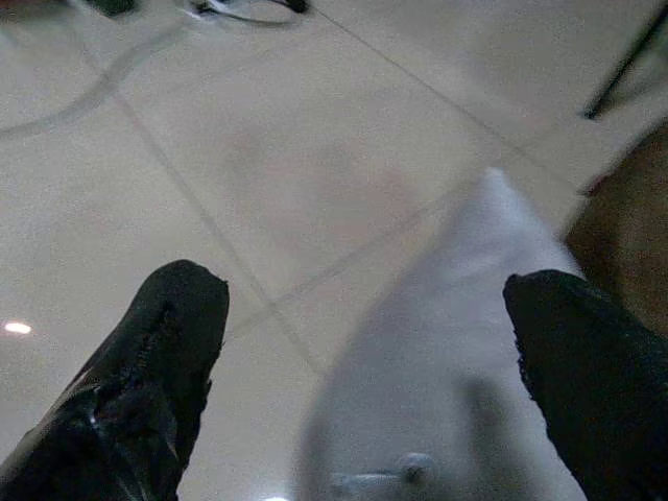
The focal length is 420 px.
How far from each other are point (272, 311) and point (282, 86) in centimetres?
48.3

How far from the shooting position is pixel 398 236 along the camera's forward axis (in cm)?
65.2

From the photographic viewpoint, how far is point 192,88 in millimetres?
837

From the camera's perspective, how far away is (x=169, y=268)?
3.63 inches

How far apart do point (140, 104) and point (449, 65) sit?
0.629 metres

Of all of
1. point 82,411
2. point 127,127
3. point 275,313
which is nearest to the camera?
point 82,411

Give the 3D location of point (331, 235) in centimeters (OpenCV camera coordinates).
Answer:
(-0.5, -2.0, 65.8)

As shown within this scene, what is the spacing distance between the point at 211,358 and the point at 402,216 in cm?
60.9

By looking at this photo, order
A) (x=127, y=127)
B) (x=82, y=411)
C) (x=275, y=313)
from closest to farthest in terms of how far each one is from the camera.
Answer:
(x=82, y=411) → (x=275, y=313) → (x=127, y=127)

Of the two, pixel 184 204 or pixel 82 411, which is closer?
pixel 82 411

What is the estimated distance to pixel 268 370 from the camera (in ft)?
1.779

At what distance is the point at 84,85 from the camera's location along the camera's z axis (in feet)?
2.747

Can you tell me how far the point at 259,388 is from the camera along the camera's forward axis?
52.8 cm

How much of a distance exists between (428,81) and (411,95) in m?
0.056

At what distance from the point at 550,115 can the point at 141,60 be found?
83.4cm

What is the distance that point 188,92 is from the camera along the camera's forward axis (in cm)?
83.2

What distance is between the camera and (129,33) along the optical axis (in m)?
0.932

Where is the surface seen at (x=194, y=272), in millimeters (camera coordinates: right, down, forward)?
(-31, 6, 95)

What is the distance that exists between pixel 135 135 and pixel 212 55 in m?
0.257

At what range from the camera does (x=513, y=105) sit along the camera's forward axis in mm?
827

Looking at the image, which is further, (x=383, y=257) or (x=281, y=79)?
(x=281, y=79)

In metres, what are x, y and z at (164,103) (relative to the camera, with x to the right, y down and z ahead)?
(-0.329, -0.278, 0.814)

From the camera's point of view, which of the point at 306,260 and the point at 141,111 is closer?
the point at 306,260
